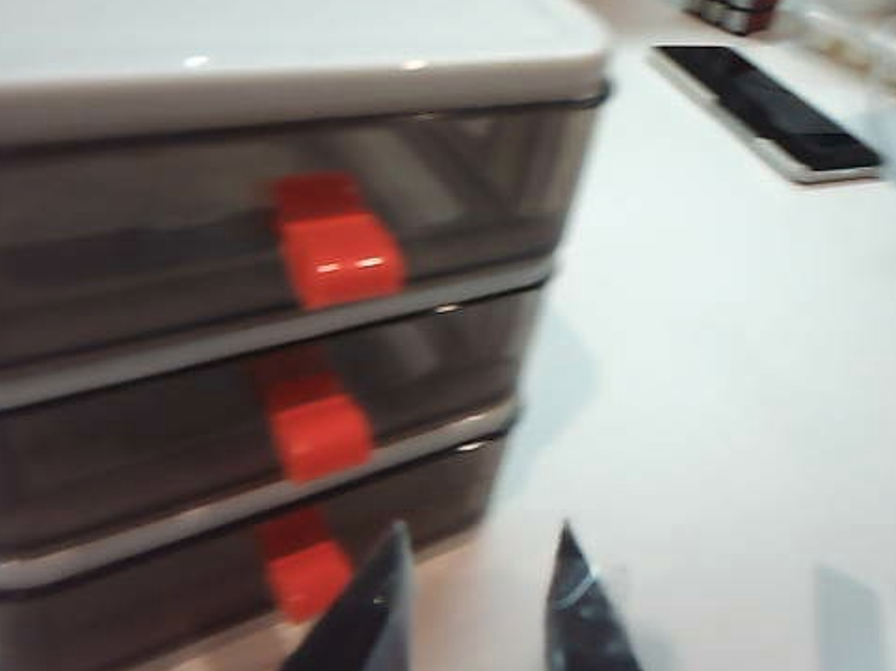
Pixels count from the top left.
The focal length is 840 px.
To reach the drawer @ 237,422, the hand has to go left.
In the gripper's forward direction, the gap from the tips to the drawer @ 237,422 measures 2.7 inches.
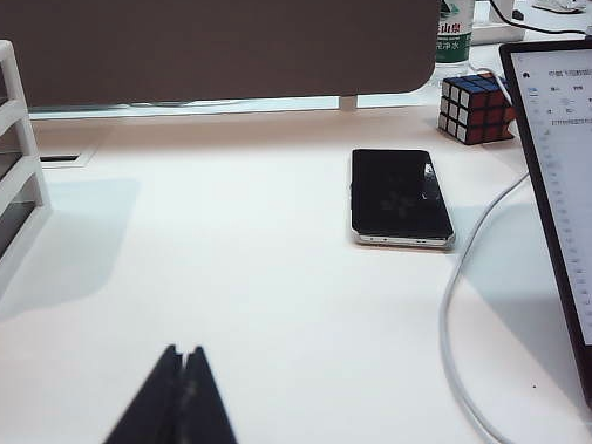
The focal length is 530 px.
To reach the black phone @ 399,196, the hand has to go right.
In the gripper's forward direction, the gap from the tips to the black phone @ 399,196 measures 12.5 inches.
